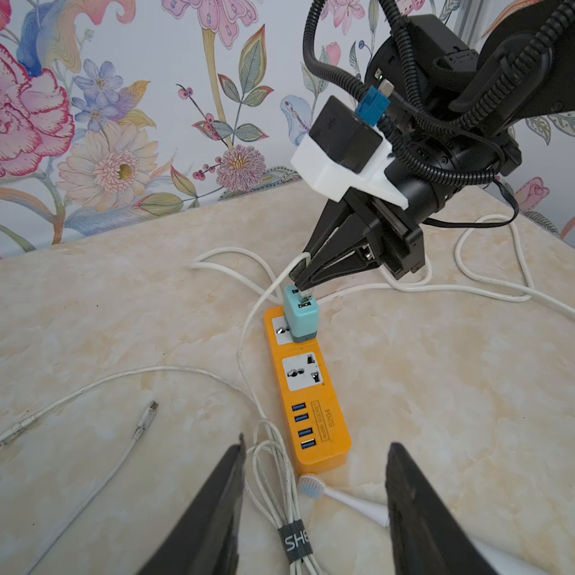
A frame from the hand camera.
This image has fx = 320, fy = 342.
[INFO] shift to point the jaws at the toothbrush at pixel 310,489: 0.6 centimeters to the left / 18.3 centimeters down
[INFO] measured fingertip distance to the teal charger block at pixel 301,312: 21.8 centimeters
[INFO] fingertip-to-orange power strip at pixel 320,438 distance: 19.3 centimeters
[INFO] the toothbrush at pixel 310,489 along-axis offset from the jaw tips: 10.6 centimeters
